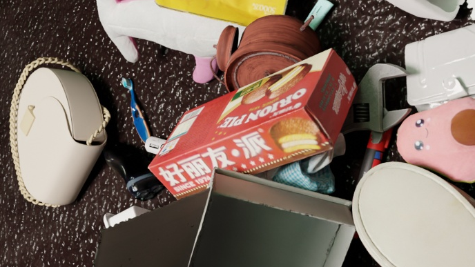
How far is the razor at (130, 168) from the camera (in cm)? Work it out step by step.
Opposite edges: (115, 144), (155, 197)
Real size across the view ≈ 10.3 cm
Apparent size = √((155 - 115)² + (197 - 144)²) = 66 px
Focal length ≈ 630 px
Distance = focal length · real size / apparent size = 630 · 10.3 / 66 = 98.3 cm
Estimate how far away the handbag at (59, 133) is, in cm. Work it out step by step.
Opposite edges: (57, 58), (57, 207)
Real size across the view ≈ 25.7 cm
Apparent size = 207 - 58 = 149 px
Distance = focal length · real size / apparent size = 630 · 25.7 / 149 = 108.7 cm
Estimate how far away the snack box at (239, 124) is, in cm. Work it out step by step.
Opposite edges: (152, 174), (357, 85)
Real size across the view ≈ 25.4 cm
Apparent size = √((357 - 152)² + (174 - 85)²) = 223 px
Distance = focal length · real size / apparent size = 630 · 25.4 / 223 = 71.8 cm
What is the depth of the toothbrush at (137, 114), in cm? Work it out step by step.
Opposite edges: (124, 77), (146, 140)
Real size across the view ≈ 10.7 cm
Apparent size = √((146 - 124)² + (140 - 77)²) = 67 px
Distance = focal length · real size / apparent size = 630 · 10.7 / 67 = 100.6 cm
